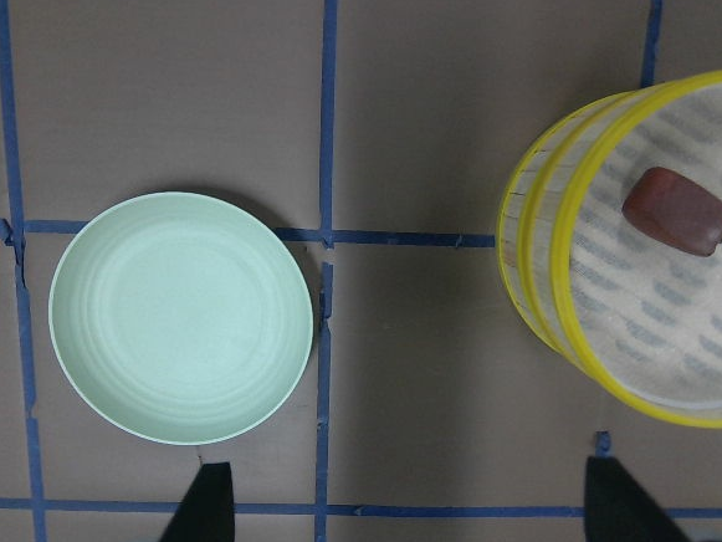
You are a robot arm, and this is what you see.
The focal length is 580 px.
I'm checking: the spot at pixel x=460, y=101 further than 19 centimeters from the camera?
yes
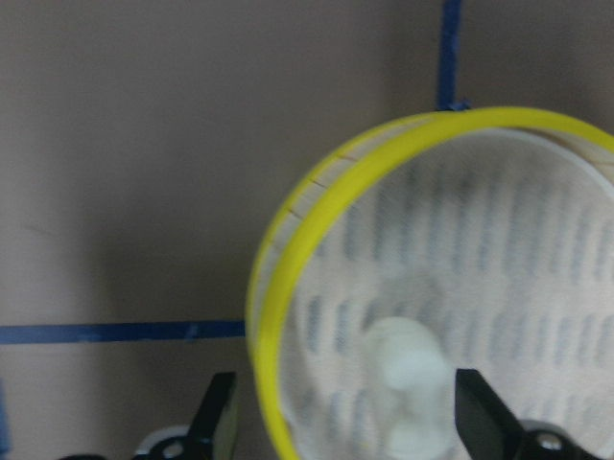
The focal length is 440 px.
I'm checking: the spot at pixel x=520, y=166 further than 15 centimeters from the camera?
yes
